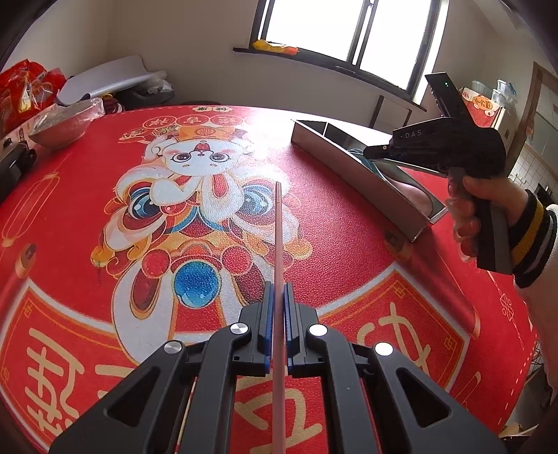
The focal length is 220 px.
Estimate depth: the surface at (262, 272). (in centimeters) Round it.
16 cm
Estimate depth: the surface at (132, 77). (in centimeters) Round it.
62 cm
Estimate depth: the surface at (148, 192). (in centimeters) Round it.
20 cm
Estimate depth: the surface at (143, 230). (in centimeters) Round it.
17 cm
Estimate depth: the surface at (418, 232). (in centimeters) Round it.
21 cm
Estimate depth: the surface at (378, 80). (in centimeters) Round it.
119 cm
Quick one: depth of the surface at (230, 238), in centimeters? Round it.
18 cm
